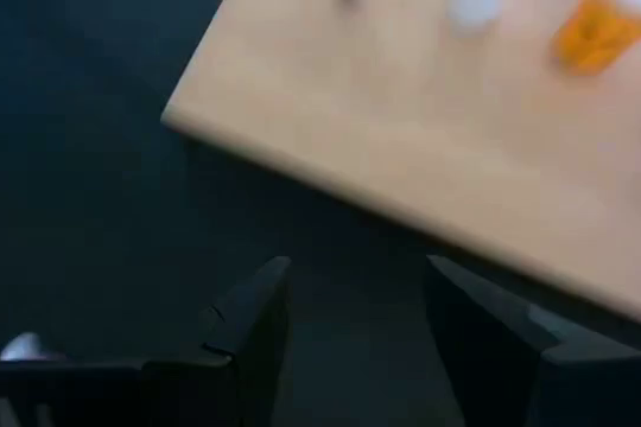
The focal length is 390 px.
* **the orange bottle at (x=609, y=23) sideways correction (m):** 0.142 right
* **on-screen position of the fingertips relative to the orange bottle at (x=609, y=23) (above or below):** below
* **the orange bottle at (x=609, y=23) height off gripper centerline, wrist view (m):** 0.079 up
